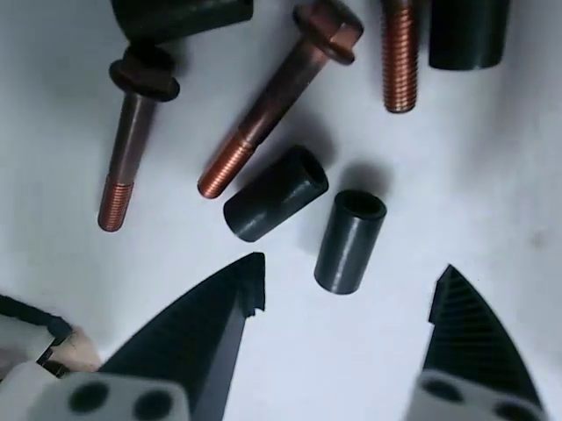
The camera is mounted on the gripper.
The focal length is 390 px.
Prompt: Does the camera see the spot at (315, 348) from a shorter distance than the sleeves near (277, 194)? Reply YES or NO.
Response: NO.

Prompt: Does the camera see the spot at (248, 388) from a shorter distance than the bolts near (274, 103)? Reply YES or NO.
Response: NO.

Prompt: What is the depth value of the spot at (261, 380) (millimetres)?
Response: 201

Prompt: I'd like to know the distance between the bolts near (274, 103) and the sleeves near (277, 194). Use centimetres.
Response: 2.8

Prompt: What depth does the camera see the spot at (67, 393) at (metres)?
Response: 0.073

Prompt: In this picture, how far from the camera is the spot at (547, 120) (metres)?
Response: 0.117

